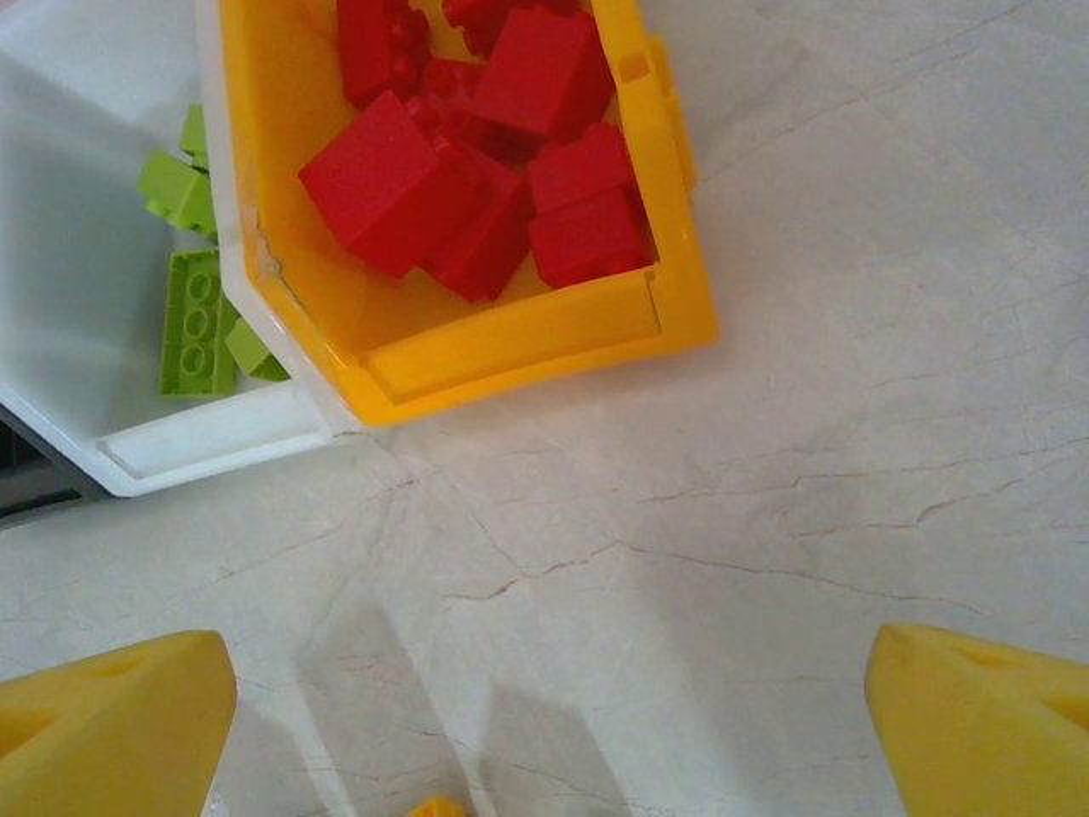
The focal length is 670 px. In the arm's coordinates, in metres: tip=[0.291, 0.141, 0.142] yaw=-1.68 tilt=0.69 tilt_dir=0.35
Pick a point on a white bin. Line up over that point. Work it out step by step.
White bin: pixel (205, 443)
Where the gripper would land: (688, 575)
Offset right in the picture ≈ -0.165 m
Offset up in the picture ≈ 0.047 m
Picture right, in the arm's axes = (cos(yaw), sin(yaw)) = (cos(-1.68), sin(-1.68)) = (-0.109, -0.994)
Picture up, in the arm's axes = (-sin(yaw), cos(yaw)) = (0.994, -0.109)
Move = offset right · picture right + offset up · picture up = -0.165 · (-0.109, -0.994) + 0.047 · (0.994, -0.109) = (0.065, 0.159) m
New position = tip + move = (0.291, 0.141) + (0.065, 0.159) = (0.356, 0.300) m
Distance to move = √(0.065² + 0.159²) = 0.172 m
Lined up before the move (within 0.02 m)? 0.172 ≥ 0.02, so no
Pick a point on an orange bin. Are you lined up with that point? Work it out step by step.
Orange bin: pixel (511, 349)
Where the gripper would land: (688, 575)
Offset right in the picture ≈ -0.044 m
Offset up in the picture ≈ 0.070 m
Picture right, in the arm's axes = (cos(yaw), sin(yaw)) = (cos(-1.68), sin(-1.68)) = (-0.109, -0.994)
Picture up, in the arm's axes = (-sin(yaw), cos(yaw)) = (0.994, -0.109)
Move = offset right · picture right + offset up · picture up = -0.044 · (-0.109, -0.994) + 0.070 · (0.994, -0.109) = (0.074, 0.036) m
New position = tip + move = (0.291, 0.141) + (0.074, 0.036) = (0.365, 0.177) m
Distance to move = √(0.074² + 0.036²) = 0.082 m
Lined up (within 0.02 m)? 0.082 ≥ 0.02, so no
